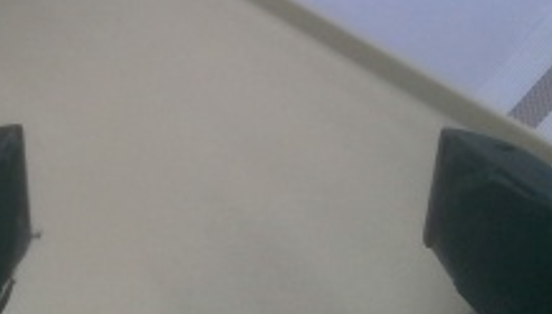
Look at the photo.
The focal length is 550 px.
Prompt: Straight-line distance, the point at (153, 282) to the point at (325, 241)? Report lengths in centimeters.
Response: I'd say 6.4 centimeters.

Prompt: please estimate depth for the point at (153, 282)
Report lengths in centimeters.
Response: That's 19.9 centimeters.

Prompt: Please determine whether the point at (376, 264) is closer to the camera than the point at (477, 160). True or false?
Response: False.

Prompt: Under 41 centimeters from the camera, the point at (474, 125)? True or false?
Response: True.

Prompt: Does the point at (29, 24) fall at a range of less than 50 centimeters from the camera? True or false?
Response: True.

